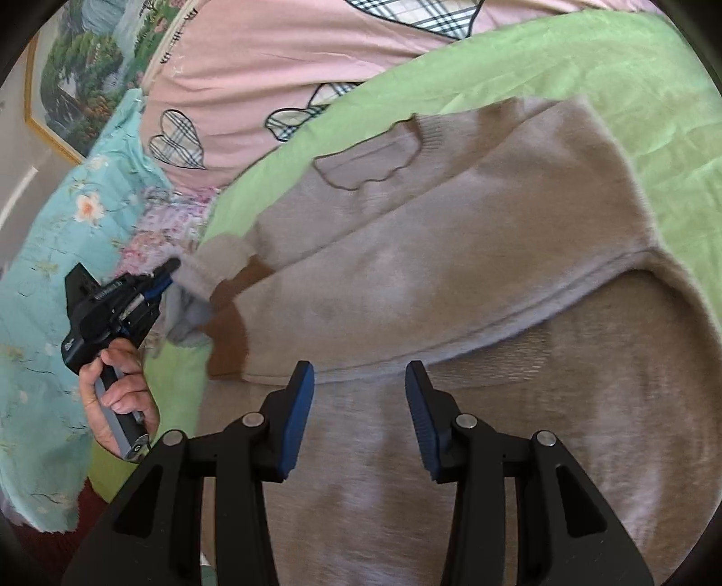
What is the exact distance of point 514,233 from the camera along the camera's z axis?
158mm

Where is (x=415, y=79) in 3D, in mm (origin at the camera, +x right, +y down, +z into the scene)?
(77, -296, 285)

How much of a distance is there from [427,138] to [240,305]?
0.893 feet

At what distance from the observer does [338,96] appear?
374 mm

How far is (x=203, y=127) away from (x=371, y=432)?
608 mm

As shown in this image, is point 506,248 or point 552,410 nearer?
point 552,410

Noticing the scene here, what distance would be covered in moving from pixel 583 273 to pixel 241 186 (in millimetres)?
578

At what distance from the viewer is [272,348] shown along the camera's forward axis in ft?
0.835

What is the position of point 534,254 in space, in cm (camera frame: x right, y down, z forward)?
(10.6, -2.6, 14.1)

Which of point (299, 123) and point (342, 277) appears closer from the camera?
point (342, 277)

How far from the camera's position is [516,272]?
5.80 inches

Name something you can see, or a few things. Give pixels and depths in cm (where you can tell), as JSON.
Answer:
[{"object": "green sheet", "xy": [632, 90]}, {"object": "teal floral quilt", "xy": [41, 271]}, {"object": "beige knit sweater", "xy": [451, 271], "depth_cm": 18.2}]

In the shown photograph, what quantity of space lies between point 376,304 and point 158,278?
24.8 centimetres

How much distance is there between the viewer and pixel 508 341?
13.3 centimetres

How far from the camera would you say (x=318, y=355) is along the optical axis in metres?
0.217

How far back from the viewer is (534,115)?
16.0cm

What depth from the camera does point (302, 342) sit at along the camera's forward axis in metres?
0.235

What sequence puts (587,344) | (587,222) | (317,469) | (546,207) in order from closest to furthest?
(587,344) < (587,222) < (546,207) < (317,469)
